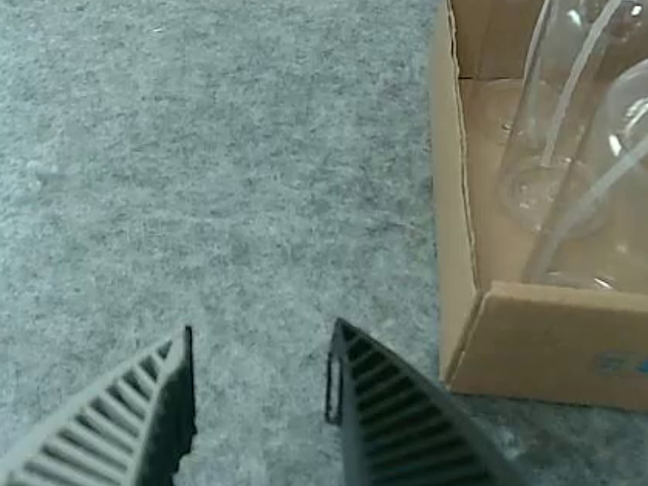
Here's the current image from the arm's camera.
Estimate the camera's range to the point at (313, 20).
Roughly 33.6cm.
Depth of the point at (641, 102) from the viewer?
Roughly 15.7cm.
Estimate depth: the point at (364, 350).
Roughly 12.4cm.
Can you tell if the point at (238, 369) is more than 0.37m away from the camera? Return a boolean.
False
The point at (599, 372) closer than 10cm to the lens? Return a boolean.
False
